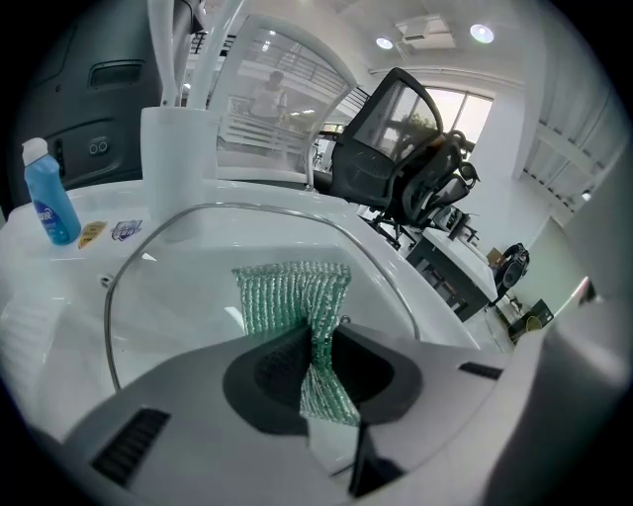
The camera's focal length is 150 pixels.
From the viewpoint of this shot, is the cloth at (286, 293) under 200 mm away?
Yes
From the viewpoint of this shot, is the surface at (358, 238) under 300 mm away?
Yes
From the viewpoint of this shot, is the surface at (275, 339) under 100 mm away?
Yes
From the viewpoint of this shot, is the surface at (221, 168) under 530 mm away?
Yes
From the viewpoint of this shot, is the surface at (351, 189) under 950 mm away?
Yes
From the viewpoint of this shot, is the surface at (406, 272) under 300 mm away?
Yes
